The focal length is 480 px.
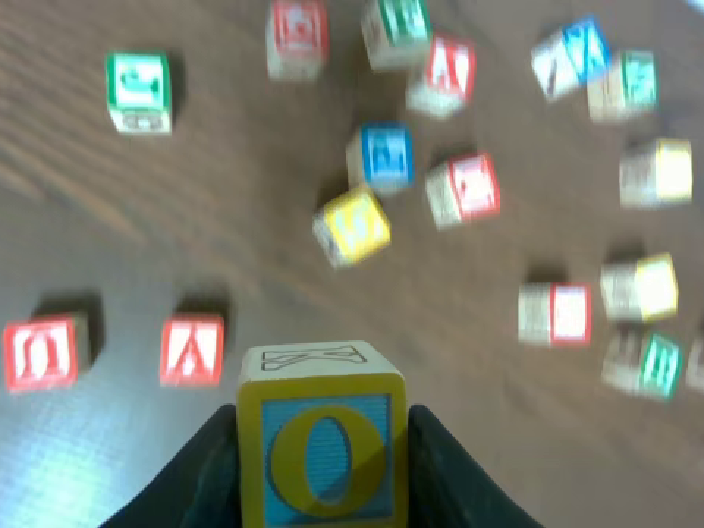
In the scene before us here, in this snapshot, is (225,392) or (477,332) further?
(477,332)

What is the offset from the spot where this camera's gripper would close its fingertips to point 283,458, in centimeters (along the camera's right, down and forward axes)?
(-0.3, -0.1, -1.6)

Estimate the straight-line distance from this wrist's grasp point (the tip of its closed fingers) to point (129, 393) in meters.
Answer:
0.196

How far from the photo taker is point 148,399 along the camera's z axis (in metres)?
0.253

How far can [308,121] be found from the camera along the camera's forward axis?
291 mm

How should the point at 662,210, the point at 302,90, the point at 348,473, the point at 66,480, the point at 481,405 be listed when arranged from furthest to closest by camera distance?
the point at 662,210, the point at 481,405, the point at 302,90, the point at 66,480, the point at 348,473

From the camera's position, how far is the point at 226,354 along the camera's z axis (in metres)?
0.268

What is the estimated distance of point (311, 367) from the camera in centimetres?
8.7

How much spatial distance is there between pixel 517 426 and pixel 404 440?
26.9 centimetres

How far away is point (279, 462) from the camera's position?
78mm

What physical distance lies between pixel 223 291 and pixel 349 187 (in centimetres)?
9.9

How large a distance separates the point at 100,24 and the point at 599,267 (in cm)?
35.7

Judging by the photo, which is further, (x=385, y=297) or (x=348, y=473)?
(x=385, y=297)

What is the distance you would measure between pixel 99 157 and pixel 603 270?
0.338 m

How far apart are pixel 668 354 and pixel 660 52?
0.229 metres

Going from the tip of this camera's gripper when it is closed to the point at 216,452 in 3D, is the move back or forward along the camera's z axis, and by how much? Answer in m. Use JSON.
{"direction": "back", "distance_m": 0.023}

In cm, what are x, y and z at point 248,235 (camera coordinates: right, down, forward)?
(-6.1, -1.7, 27.6)

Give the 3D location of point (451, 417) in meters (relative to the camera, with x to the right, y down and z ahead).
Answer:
(0.062, 0.097, 0.307)

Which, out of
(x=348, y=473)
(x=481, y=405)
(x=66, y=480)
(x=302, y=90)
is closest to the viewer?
(x=348, y=473)

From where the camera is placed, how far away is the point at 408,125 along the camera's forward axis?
1.022ft

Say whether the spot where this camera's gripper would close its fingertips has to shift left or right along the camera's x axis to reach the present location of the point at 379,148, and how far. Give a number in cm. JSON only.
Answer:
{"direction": "right", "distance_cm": 2.3}

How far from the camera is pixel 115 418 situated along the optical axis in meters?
0.248

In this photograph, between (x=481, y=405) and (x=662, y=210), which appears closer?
(x=481, y=405)

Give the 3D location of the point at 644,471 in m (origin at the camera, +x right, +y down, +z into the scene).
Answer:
(0.206, 0.147, 0.350)

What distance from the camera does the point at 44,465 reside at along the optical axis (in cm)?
23.6

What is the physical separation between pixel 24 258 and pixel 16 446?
0.321ft

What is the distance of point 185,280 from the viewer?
0.263m
